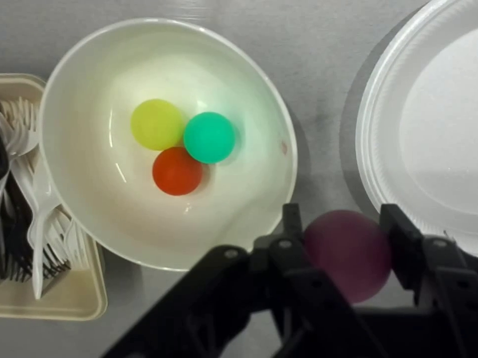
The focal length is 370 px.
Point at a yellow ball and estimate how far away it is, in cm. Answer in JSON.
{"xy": [156, 125], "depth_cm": 27.7}
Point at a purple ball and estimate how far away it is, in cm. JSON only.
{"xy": [347, 259], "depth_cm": 14.7}
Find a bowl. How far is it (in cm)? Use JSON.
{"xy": [110, 204], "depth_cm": 28.8}
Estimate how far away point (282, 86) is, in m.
0.295
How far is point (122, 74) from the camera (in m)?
0.272
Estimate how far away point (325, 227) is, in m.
0.156
